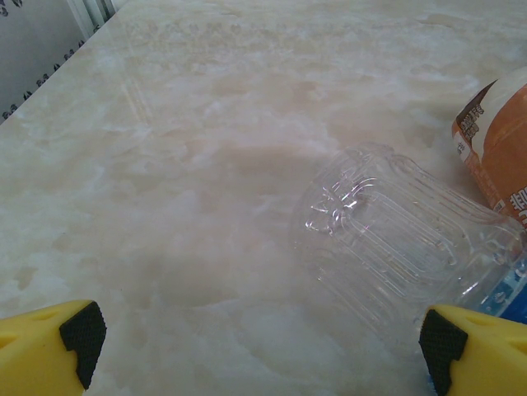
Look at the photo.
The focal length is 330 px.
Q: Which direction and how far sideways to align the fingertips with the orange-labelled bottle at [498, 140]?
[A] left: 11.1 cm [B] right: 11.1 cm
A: B
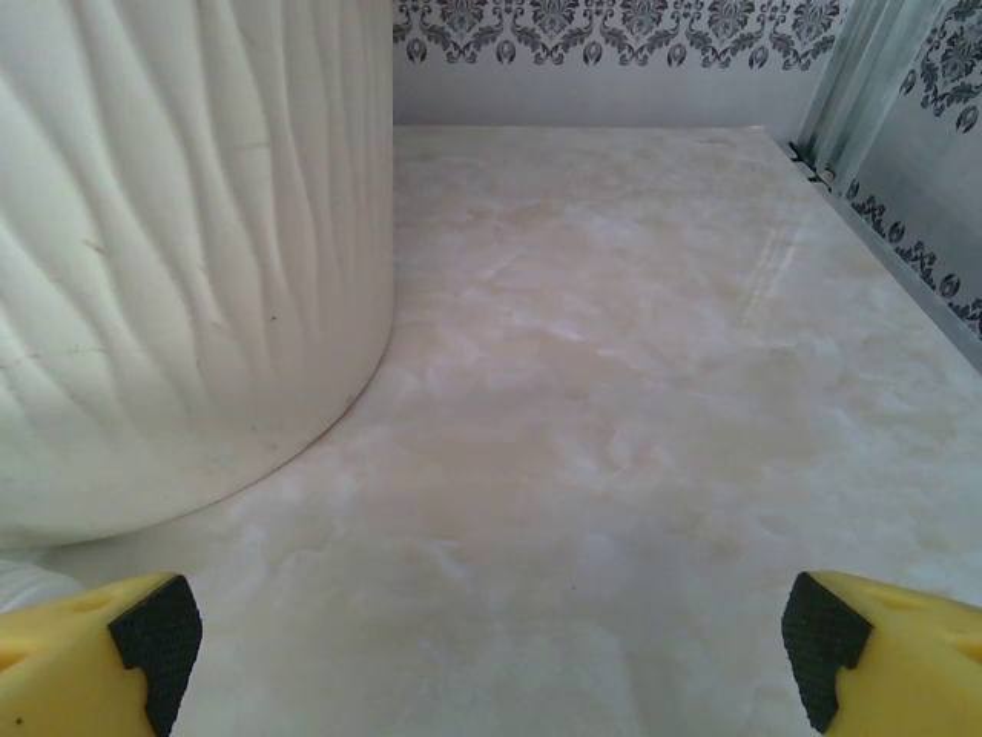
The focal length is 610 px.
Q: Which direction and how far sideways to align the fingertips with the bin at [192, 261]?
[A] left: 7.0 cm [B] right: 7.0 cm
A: A
